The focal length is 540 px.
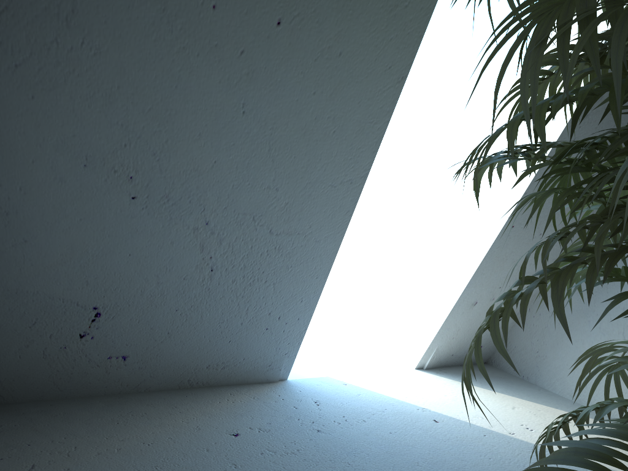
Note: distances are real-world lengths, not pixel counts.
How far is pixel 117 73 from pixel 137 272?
681 millimetres

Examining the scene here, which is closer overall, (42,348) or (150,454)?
(150,454)

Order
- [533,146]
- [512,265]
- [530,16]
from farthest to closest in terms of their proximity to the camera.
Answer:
[512,265]
[533,146]
[530,16]

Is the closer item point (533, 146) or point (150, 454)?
point (533, 146)

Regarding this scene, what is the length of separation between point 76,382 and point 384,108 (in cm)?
149

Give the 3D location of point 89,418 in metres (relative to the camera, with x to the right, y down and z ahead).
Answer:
(-0.79, 0.64, 1.91)

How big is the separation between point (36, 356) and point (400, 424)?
131 cm

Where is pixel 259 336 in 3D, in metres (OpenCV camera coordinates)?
(-0.22, 0.40, 2.15)

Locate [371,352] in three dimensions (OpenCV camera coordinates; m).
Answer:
(0.29, 0.60, 2.80)

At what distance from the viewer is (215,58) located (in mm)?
1355

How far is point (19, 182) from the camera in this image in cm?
143

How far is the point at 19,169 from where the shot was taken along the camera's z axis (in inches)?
55.4

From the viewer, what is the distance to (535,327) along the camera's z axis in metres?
2.53

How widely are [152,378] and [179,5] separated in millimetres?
1446

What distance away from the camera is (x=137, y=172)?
59.4 inches

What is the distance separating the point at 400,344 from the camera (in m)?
2.80

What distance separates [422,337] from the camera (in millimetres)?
2615

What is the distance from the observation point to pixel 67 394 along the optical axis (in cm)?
206

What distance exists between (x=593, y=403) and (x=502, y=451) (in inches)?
26.4

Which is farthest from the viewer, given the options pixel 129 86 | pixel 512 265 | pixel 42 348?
pixel 512 265

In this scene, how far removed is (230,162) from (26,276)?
713 millimetres

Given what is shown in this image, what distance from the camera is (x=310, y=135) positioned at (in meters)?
1.59

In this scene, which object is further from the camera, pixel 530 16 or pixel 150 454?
pixel 150 454
